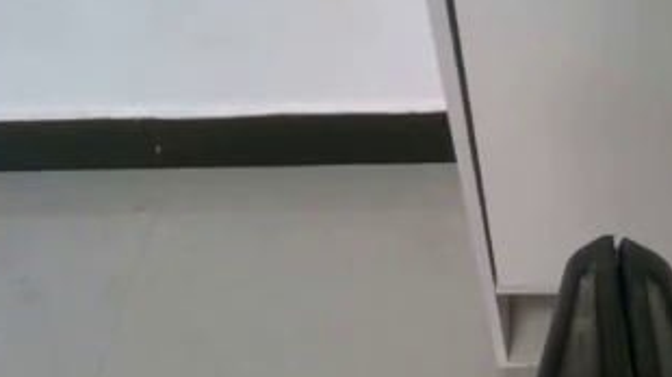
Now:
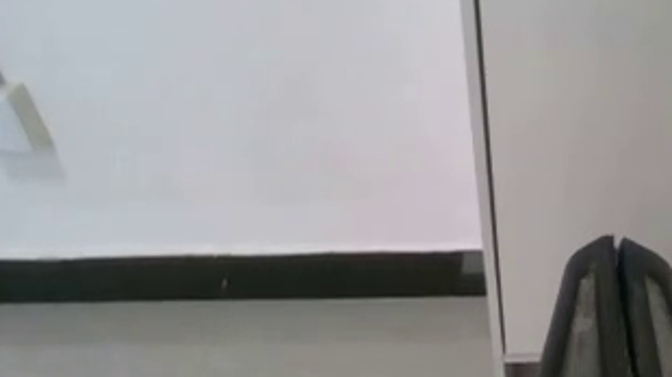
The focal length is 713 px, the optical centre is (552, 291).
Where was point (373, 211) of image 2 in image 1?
[328, 63]
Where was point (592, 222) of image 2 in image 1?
[610, 142]
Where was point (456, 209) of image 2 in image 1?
[433, 61]
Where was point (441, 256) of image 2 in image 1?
[417, 118]
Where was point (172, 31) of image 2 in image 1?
out of view
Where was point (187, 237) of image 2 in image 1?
[99, 95]
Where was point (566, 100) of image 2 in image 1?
out of view
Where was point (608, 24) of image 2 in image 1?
out of view
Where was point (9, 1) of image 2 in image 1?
out of view
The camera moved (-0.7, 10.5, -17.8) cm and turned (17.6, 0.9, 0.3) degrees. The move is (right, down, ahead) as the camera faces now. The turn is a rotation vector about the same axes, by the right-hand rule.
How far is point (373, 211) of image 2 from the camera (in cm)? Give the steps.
Same point in image 1: (328, 63)
Lens distortion: small
Without the rotation = (328, 63) rotated by (-17.6, -0.9, -0.3) degrees = (326, 290)
Parallax in y = 290 − 211 = 79 px
Pixels from centre = 290 − 291 = -1 px
Depth = (focal length × move down − pixels from centre × move ahead) ÷ parallax = (713 × 10.5 − (-1) × (-17.8)) ÷ 79 = (7486.5 − 17.8) ÷ 79 = 7468.7 ÷ 79 = 94.5 cm
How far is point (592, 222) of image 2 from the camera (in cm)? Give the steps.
Same point in image 1: (610, 142)
Lens distortion: small
Without the rotation = (610, 142) rotated by (-17.6, -0.9, -0.3) degrees = (598, 363)
Parallax in y = 363 − 222 = 141 px
Pixels from centre = 363 − 291 = 72 px
Depth = (focal length × move down − pixels from centre × move ahead) ÷ parallax = (713 × 10.5 − 72 × (-17.8)) ÷ 141 = (7486.5 − (-1281.6)) ÷ 141 = 8768.1 ÷ 141 = 62.2 cm
